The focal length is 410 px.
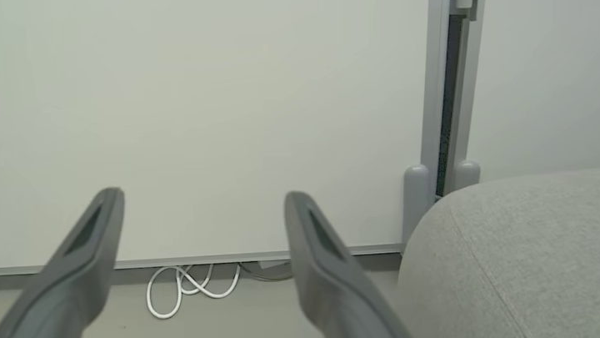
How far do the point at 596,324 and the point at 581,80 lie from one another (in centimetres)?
54.2

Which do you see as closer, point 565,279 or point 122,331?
point 565,279

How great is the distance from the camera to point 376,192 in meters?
0.78

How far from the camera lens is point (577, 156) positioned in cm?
77.9

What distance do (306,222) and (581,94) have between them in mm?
775

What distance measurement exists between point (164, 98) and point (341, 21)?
0.997 feet

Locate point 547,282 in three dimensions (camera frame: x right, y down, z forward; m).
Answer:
(0.177, 0.083, 0.334)

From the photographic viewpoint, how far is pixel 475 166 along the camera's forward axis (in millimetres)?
769

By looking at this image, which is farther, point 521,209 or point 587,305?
point 521,209

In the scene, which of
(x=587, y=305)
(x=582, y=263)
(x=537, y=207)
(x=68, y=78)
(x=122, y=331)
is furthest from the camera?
(x=122, y=331)

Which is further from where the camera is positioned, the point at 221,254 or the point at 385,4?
the point at 221,254

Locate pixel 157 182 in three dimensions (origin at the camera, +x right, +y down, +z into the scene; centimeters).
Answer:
(-26.6, 2.5, 73.5)

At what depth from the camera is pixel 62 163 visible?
70.1cm

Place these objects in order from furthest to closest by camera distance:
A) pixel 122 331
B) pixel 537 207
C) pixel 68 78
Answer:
pixel 122 331 > pixel 68 78 > pixel 537 207

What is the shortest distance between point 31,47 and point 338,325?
2.413 ft

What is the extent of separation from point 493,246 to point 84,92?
624mm

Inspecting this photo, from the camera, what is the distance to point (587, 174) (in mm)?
477

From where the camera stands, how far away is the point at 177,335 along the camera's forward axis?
729 millimetres

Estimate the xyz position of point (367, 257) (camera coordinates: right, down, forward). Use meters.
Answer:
(0.140, 0.190, 0.920)

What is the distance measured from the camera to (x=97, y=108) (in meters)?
0.66

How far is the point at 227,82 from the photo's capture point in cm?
66.7

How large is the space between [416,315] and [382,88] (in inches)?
14.80

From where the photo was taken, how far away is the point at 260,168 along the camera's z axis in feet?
2.42
